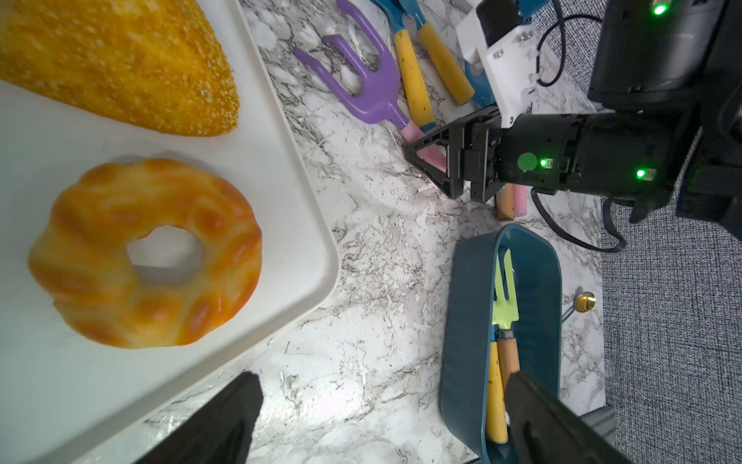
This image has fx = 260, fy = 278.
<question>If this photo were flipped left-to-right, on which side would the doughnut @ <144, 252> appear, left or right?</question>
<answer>right</answer>
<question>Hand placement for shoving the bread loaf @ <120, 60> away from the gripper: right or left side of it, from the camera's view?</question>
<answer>right</answer>
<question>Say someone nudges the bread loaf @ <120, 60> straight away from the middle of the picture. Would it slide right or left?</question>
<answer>left</answer>
